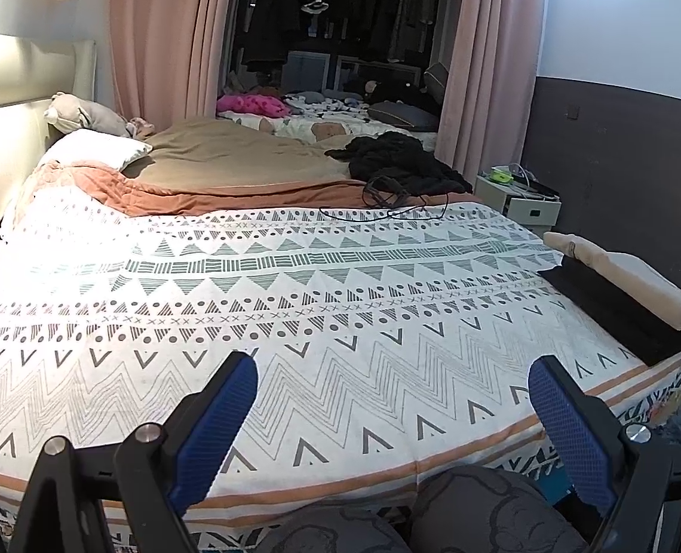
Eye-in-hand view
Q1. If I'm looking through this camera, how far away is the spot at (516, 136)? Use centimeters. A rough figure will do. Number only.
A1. 196

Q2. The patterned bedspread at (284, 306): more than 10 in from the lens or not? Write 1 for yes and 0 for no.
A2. 1

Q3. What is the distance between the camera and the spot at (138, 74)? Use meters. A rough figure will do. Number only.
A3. 1.43

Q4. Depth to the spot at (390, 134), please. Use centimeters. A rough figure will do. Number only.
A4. 143

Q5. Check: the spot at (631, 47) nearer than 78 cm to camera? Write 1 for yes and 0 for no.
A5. 0

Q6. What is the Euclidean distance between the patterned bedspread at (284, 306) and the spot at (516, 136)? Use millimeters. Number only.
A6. 1977

